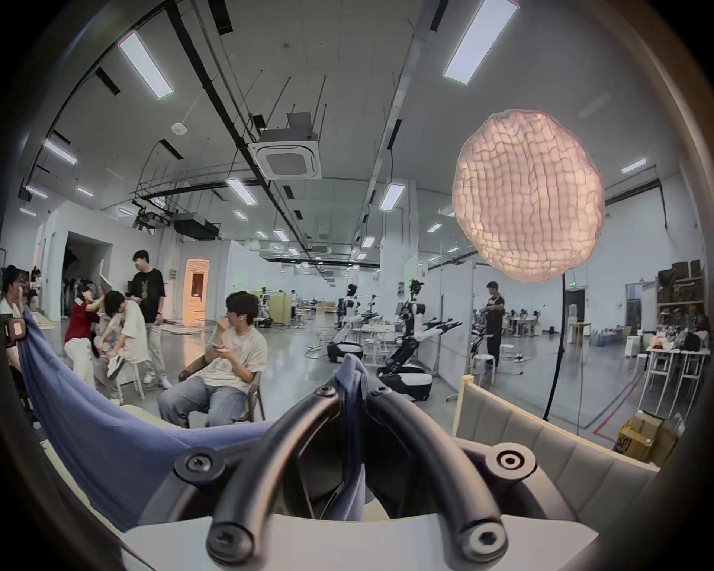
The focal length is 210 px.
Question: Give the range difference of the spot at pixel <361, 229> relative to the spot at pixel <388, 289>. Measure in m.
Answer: 1.70 m

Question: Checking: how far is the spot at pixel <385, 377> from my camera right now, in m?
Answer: 2.40 m

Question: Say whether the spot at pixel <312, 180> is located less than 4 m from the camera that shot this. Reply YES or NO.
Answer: NO

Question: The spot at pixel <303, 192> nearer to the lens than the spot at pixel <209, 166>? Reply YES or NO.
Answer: NO

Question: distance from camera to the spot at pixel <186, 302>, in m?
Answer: 5.67 m

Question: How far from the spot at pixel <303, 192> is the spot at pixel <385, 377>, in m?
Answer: 6.74 m

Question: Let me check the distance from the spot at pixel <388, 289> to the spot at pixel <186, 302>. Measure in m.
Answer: 6.71 m

